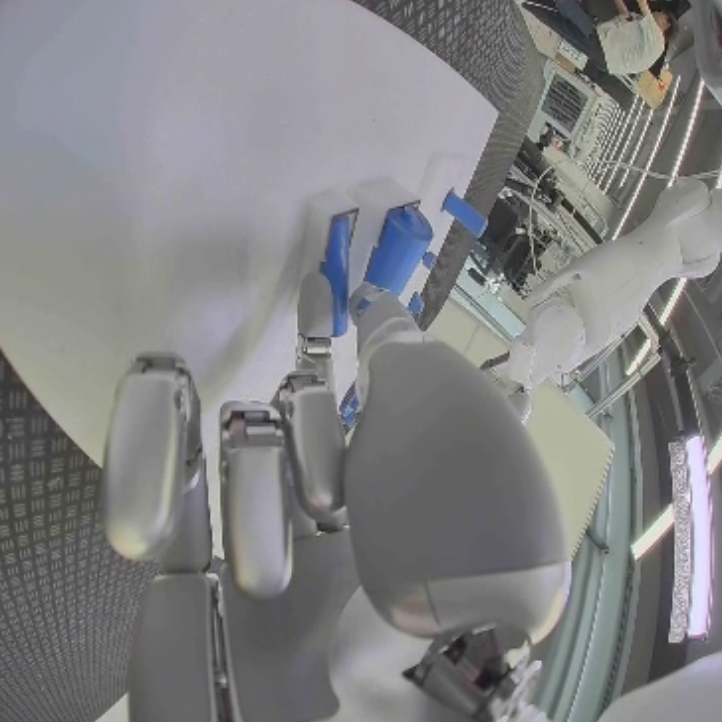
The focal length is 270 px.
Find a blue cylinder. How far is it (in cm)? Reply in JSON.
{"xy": [405, 235], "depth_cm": 12.8}
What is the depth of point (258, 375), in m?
0.150
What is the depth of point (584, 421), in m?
1.076
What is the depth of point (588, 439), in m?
1.054
